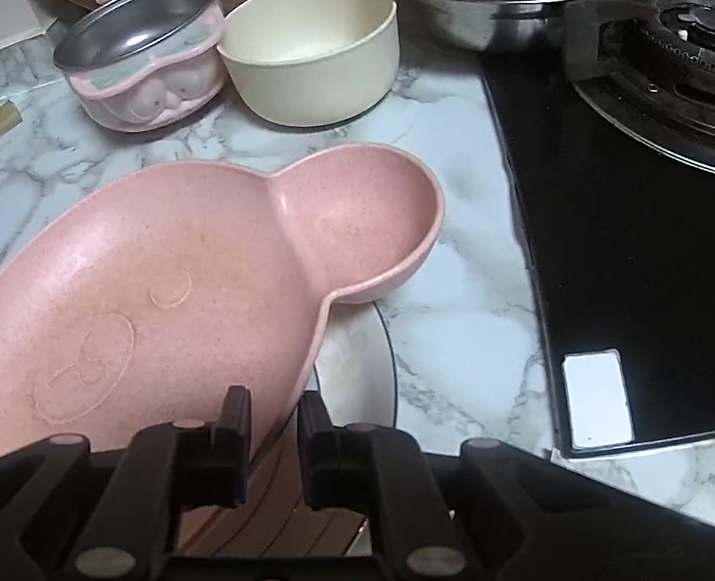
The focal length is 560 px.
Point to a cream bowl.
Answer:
(312, 50)

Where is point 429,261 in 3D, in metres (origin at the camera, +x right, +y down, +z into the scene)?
(0.034, -0.013, 0.265)

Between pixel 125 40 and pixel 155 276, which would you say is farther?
pixel 125 40

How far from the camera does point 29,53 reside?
42.7 centimetres

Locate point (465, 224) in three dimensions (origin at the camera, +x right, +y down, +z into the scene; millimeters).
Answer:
(54, -32, 276)

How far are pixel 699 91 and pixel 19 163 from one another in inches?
19.13

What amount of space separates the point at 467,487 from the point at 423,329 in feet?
0.526

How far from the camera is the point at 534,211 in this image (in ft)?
0.869

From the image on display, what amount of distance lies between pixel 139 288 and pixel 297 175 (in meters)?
0.075

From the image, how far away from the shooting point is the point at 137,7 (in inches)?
14.62

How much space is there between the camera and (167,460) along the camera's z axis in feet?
0.269

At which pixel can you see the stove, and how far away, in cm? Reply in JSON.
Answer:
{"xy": [686, 209], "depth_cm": 24.8}

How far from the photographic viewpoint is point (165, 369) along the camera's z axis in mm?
189

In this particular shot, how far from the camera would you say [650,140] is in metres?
0.275

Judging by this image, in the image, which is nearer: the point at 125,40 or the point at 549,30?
the point at 549,30

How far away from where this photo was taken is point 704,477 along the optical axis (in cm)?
18.3

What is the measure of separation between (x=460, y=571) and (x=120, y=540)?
0.040 metres

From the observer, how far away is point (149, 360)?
0.192 m
